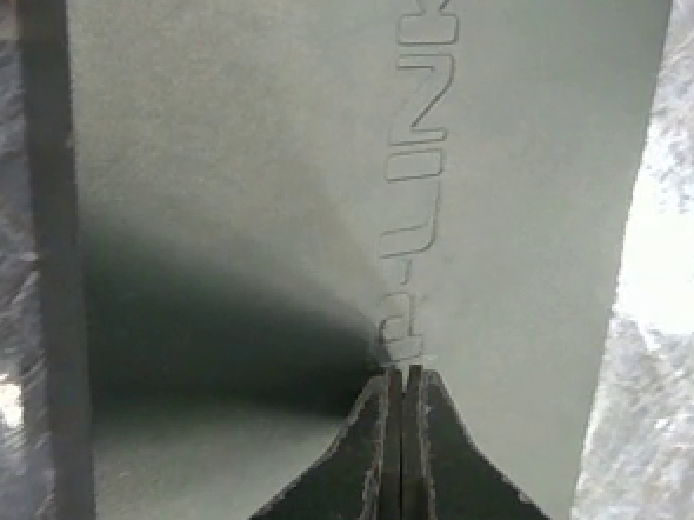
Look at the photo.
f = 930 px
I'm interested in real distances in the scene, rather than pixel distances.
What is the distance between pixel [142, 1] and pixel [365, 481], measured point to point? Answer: 0.060 meters
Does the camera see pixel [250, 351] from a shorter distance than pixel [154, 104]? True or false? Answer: false
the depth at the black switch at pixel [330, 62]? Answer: 0.123 meters
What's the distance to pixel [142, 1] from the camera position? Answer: 0.108 meters
